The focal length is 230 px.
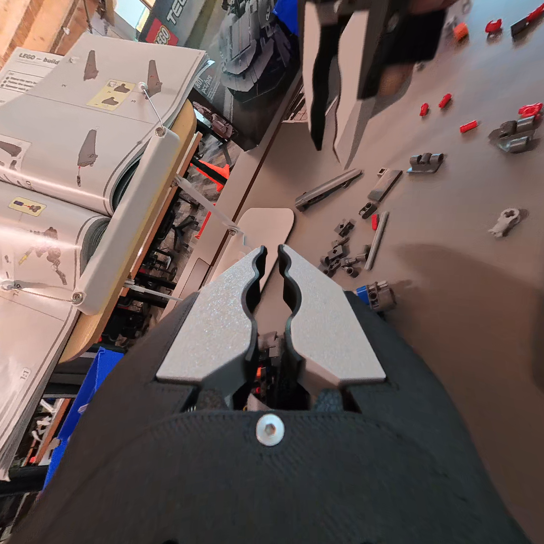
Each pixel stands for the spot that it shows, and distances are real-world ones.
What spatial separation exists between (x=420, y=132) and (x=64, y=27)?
7904 millimetres

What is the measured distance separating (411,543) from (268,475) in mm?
24

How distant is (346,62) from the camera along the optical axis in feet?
0.50

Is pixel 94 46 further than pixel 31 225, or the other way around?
pixel 94 46

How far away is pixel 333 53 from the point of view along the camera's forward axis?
0.583 ft

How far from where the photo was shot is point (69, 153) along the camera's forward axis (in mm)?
237

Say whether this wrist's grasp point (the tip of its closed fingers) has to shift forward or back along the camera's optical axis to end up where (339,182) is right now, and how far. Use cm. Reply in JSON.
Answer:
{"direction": "forward", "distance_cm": 10.7}

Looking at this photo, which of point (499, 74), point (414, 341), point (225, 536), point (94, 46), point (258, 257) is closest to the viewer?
point (225, 536)

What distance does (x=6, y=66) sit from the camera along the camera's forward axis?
1.039ft

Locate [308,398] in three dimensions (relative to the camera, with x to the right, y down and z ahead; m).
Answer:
(0.032, 0.109, 0.197)

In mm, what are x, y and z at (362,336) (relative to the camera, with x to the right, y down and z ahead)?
(30, 21, 75)

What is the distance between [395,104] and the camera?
0.25m

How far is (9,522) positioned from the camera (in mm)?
2330

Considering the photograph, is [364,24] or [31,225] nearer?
[364,24]

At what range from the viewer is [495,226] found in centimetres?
13.9

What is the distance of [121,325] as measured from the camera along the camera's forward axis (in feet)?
12.36

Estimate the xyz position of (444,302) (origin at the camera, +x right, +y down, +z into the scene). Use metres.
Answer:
(0.113, 0.020, 0.149)

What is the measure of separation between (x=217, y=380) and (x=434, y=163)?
0.737 feet

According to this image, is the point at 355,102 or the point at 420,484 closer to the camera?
the point at 420,484

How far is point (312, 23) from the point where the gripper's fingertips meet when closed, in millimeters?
170

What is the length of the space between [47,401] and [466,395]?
9.348ft

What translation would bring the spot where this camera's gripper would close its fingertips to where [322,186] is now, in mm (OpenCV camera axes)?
(61, -88, 123)

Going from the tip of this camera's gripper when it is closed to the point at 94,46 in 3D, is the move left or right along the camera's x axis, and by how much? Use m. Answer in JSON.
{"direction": "left", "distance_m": 0.243}

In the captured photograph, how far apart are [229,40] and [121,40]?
8.44 inches

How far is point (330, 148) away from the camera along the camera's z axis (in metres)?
0.31

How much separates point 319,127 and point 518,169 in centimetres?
15.5

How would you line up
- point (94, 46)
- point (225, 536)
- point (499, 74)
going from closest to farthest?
point (225, 536) → point (499, 74) → point (94, 46)
